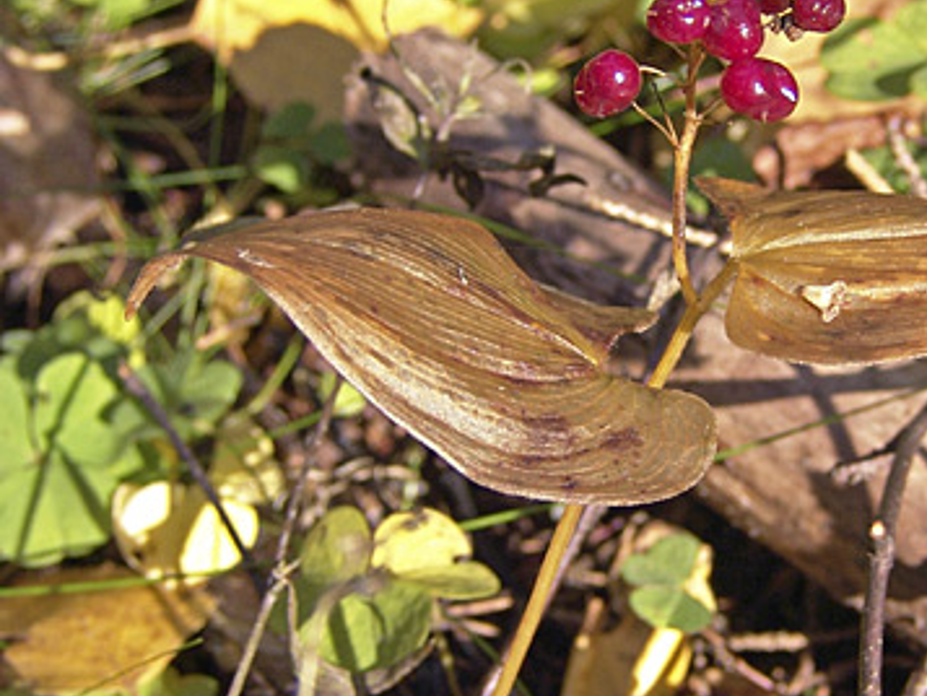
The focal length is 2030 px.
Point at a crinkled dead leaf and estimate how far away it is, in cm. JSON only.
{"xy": [471, 354], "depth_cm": 18.6}
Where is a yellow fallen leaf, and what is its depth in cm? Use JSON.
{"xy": [310, 14], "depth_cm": 31.1}
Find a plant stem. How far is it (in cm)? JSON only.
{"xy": [512, 666], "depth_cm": 19.4}
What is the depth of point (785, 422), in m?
0.247
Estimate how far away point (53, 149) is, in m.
0.304
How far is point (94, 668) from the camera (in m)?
0.236
